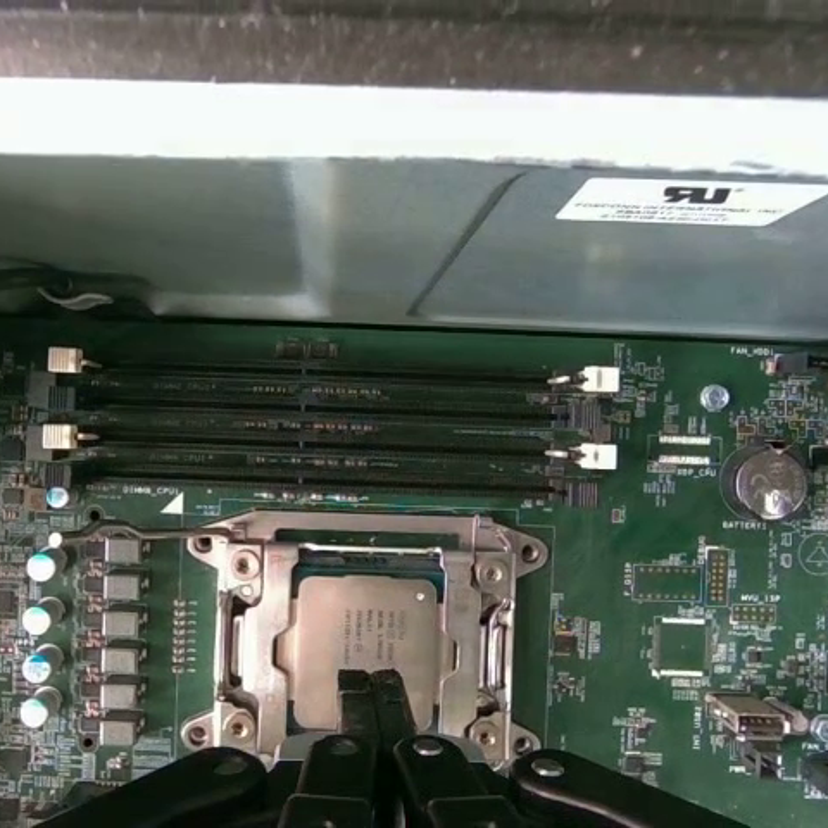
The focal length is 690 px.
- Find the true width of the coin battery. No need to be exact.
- about 1 inch
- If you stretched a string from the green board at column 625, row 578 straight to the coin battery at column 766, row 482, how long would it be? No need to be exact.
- about 2 inches
